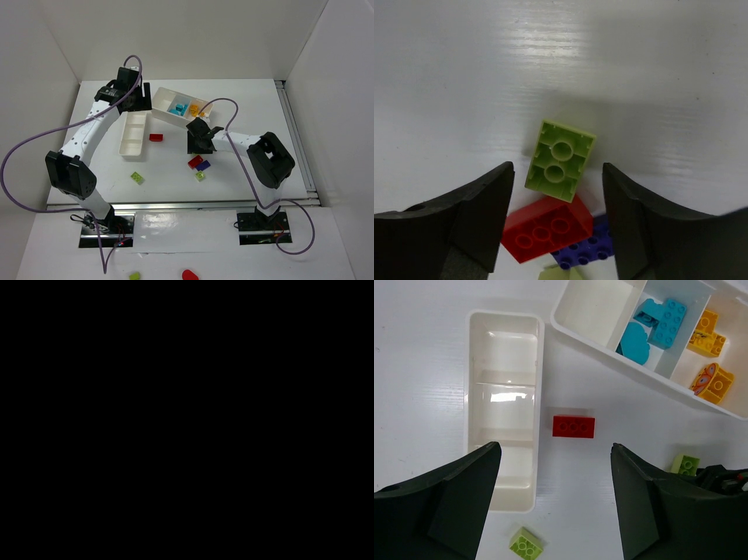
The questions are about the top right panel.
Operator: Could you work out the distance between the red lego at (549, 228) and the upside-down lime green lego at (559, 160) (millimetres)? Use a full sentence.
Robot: The straight-line distance between the red lego at (549, 228) and the upside-down lime green lego at (559, 160) is 53 mm.
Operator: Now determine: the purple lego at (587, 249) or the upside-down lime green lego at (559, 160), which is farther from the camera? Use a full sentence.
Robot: Measured from the camera, the farther of the purple lego at (587, 249) and the upside-down lime green lego at (559, 160) is the purple lego.
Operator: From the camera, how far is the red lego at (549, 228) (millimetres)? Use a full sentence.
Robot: The red lego at (549, 228) sits 156 mm from the camera.
